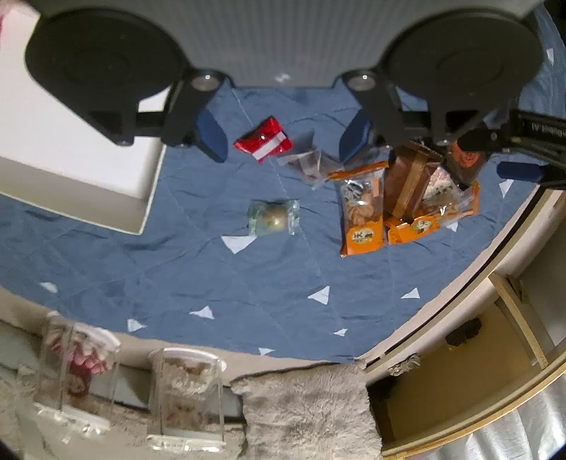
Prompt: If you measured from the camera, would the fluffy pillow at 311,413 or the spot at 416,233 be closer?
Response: the spot at 416,233

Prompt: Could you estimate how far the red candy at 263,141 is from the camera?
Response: 231 millimeters

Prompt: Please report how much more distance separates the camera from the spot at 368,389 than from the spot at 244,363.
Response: 194 millimeters

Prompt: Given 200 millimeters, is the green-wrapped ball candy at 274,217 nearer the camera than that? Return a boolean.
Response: false

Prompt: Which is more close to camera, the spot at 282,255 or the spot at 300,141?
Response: the spot at 300,141

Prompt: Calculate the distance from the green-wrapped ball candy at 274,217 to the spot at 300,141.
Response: 87 millimeters

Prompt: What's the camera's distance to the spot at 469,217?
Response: 322 millimeters

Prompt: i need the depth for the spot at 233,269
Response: 340 millimeters

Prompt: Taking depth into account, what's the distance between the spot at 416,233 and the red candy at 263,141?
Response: 214 millimeters

